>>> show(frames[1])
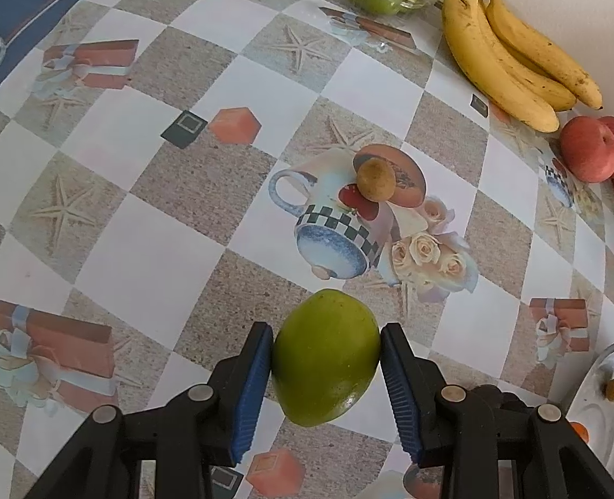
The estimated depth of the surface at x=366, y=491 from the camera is 0.152 meters.
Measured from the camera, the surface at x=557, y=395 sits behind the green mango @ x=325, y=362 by 0.095 meters.
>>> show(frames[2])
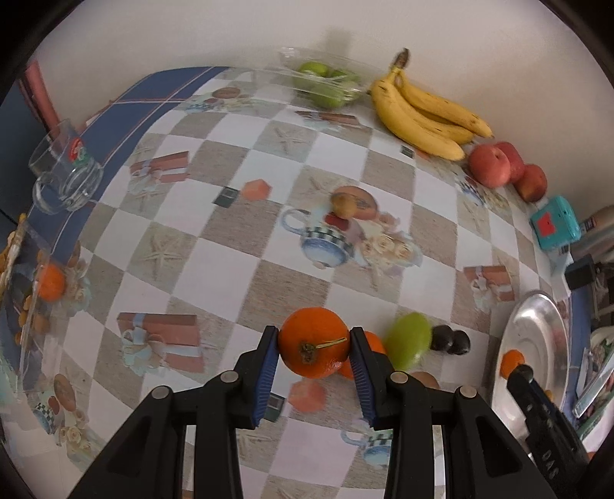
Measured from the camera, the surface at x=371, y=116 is 0.303 meters away.
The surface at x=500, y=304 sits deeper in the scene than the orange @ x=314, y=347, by 0.124 meters.
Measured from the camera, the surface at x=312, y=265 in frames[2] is 0.211 meters away.
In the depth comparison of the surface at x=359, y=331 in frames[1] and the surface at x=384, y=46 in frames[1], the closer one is the surface at x=359, y=331 in frames[1].
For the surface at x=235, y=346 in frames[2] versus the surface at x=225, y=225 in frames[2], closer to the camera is the surface at x=235, y=346 in frames[2].
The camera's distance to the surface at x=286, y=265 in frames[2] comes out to 0.208 meters.
